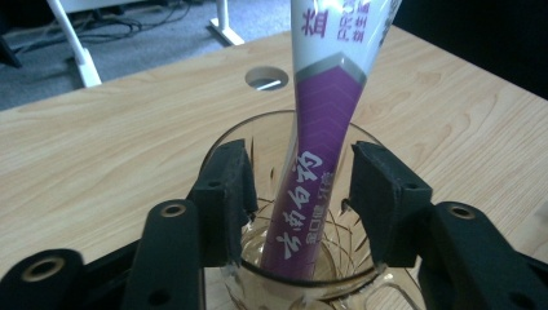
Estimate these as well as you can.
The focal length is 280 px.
(1) I'd like to know the distance between pixel [303, 246] and the purple-and-white tube seen at [310, 194].
Solution: 22 mm
(2) depth of the purple-and-white tube seen at [310, 194]
Solution: 97 mm
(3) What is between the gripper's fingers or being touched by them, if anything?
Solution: The gripper's black fingers are on either side of a tube standing in a glass cup, though it isn't clear whether they are touching anything.
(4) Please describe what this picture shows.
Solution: A purple and white toothpaste tube with Chinese writing stands in a see-through amber-tinted glass cup on a light wooden desk, with a black gripper's fingers on either side and a grey carpet with cables in the background.
